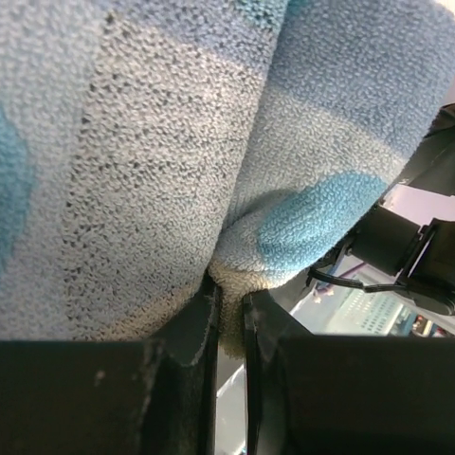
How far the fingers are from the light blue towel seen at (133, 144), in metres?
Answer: 0.082
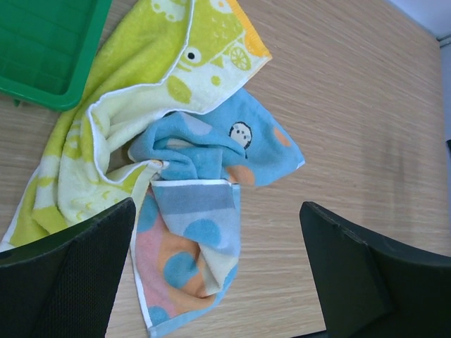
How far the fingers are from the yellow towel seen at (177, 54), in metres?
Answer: 0.259
